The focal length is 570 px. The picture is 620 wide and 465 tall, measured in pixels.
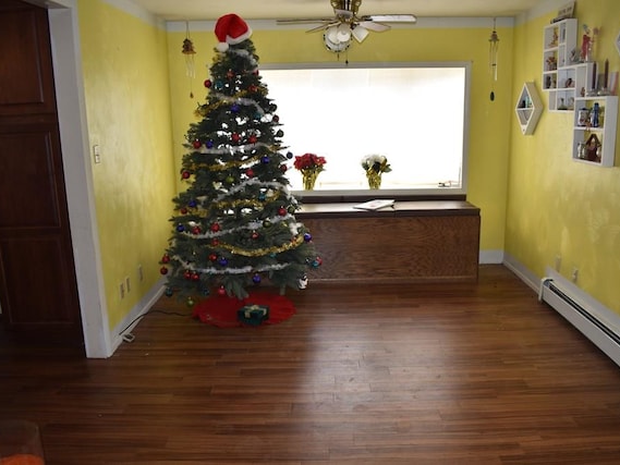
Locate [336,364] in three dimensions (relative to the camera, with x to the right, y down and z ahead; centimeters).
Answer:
(17, 84, 366)

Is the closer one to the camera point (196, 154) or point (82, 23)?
point (82, 23)

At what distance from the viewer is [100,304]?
3.79m

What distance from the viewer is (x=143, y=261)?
470cm

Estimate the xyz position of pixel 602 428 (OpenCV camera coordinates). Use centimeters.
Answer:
(147, 99, 285)

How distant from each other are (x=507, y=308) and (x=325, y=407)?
212 cm

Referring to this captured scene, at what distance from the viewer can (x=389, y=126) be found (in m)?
5.68

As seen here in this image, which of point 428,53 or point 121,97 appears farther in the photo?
point 428,53

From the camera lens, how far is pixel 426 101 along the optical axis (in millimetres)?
5605

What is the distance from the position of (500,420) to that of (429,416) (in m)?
0.36

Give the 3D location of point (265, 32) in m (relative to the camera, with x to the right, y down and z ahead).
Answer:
(-0.43, -1.91, 5.47)

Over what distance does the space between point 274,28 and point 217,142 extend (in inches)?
68.0

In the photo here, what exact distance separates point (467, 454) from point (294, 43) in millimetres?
4117

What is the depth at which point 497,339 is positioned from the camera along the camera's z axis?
398 centimetres

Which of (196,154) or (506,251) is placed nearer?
(196,154)

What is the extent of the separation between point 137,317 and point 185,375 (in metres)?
1.11

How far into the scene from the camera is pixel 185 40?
5.14m

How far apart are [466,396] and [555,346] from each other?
39.8 inches

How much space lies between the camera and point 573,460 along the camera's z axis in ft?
8.56

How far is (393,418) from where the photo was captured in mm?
2999

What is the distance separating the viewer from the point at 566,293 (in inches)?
168

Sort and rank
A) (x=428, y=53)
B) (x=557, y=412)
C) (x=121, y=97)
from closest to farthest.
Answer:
1. (x=557, y=412)
2. (x=121, y=97)
3. (x=428, y=53)

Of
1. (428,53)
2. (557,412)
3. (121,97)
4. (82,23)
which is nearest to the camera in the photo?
(557,412)
